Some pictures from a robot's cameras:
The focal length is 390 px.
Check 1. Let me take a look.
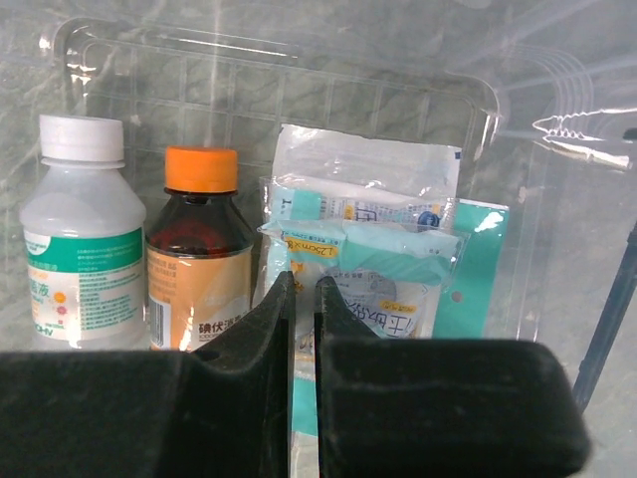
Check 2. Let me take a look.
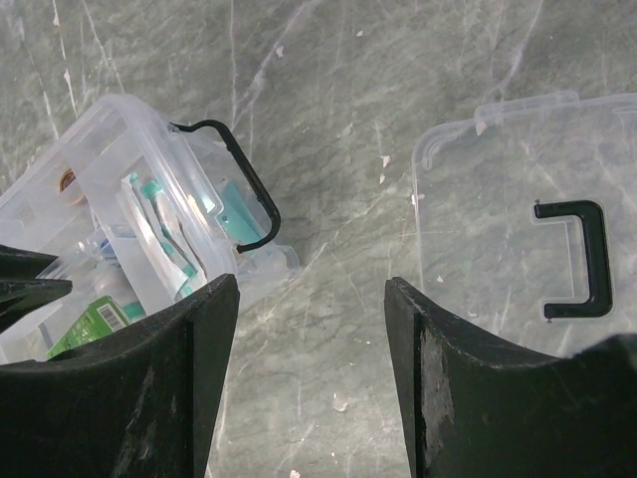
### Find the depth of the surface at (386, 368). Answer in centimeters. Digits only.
32.2

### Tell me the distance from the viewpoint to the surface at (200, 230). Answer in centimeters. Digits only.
23.6

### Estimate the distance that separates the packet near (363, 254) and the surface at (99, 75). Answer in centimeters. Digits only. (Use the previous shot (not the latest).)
14.3

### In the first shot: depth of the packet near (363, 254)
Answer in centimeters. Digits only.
15.1

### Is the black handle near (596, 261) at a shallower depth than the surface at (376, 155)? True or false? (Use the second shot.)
True

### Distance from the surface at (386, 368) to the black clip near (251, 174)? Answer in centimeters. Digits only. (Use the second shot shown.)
19.0

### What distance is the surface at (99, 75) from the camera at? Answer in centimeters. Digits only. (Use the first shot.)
17.4

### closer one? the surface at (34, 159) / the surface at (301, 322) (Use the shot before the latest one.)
surface at (301, 322)

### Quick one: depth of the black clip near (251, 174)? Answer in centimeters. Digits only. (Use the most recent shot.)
28.7

